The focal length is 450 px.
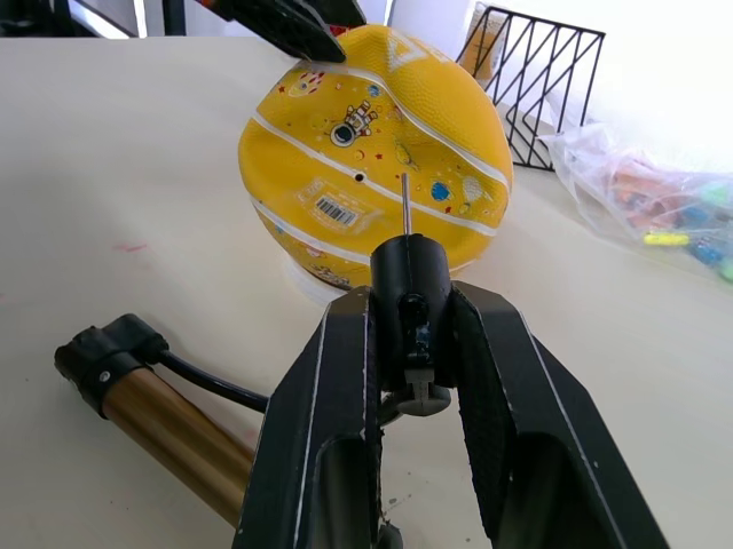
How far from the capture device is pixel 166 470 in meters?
0.201

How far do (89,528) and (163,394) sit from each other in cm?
5.7

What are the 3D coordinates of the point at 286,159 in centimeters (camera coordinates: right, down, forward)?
(-5.1, -7.0, 28.7)

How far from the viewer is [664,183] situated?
0.500m

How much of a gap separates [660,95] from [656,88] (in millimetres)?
11

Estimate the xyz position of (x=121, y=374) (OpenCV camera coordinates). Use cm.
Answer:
(-11.3, 4.9, 20.4)

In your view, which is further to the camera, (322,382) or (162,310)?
(162,310)

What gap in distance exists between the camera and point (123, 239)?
1.033 feet

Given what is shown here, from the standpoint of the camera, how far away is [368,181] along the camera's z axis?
0.947 feet

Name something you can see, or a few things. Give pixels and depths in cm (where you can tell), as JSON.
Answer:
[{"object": "black fitting", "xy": [408, 297], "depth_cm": 8.9}, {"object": "needle", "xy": [406, 208]}, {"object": "ball", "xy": [367, 159], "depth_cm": 29.1}]

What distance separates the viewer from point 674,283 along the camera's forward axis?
398mm

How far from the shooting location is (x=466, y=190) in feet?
0.844

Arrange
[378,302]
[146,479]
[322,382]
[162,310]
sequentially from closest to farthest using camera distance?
[322,382], [378,302], [146,479], [162,310]

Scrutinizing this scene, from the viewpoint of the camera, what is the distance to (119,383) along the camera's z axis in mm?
201

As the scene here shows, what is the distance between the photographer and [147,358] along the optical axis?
0.227m

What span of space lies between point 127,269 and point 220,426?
14.0 centimetres

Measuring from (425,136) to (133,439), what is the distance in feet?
0.706

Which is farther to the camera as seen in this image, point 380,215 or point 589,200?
point 589,200
